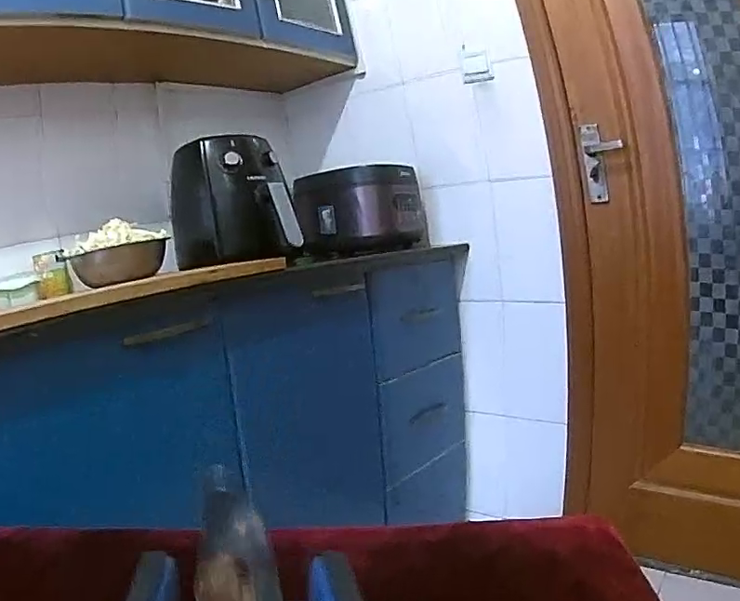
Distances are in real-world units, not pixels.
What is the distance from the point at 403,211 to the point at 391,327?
30.7 centimetres

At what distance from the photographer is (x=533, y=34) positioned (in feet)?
4.073

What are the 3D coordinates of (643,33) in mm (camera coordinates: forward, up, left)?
(1094, 629, -646)

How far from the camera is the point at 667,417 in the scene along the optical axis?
119.6cm

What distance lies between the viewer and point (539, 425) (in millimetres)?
1402

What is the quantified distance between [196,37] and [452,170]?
693mm

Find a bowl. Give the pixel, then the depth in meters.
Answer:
(117, 257), 0.927 meters

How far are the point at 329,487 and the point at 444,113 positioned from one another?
0.964 m

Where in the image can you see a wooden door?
(693,196)

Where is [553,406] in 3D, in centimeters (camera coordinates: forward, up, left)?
(137.4, -24.2, -47.0)

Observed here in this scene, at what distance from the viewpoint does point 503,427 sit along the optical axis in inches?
57.50

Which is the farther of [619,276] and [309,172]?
[309,172]

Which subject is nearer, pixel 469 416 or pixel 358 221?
pixel 358 221

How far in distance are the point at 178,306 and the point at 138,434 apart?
19.4cm

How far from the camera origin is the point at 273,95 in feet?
5.480

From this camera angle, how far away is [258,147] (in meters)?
1.179

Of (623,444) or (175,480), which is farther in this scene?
(623,444)

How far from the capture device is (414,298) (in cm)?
129.9

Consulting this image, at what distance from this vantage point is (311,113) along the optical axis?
5.429ft

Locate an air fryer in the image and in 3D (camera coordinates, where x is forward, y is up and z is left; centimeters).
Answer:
[229,201], at (111.5, 20.4, 27.3)
